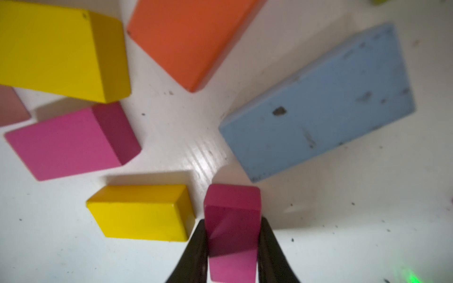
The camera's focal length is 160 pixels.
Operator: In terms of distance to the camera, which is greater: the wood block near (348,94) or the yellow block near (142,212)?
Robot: yellow block
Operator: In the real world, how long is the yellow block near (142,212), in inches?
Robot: 2.4
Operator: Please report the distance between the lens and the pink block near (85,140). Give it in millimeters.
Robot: 75
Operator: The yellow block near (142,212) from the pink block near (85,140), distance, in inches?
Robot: 1.8
